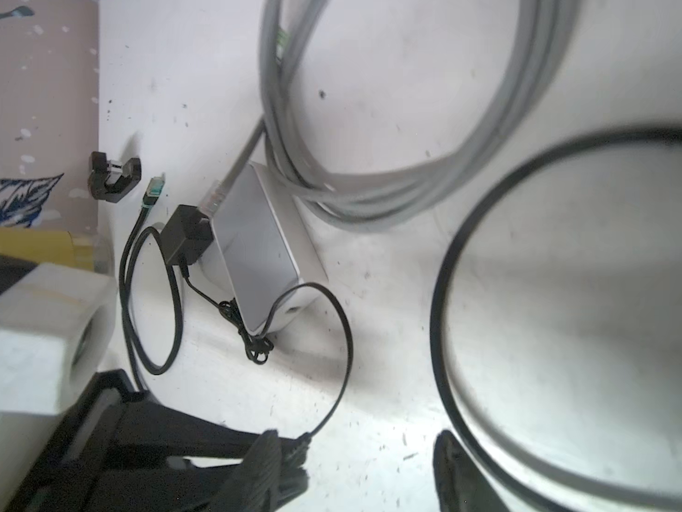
Q1. What's the distance between the gripper's fingertips and the switch at (260, 244)?
A1. About 14.8 centimetres.

Q2. Robot, how far are your fingertips from the plug at (155, 190)?
A2. About 38.1 centimetres.

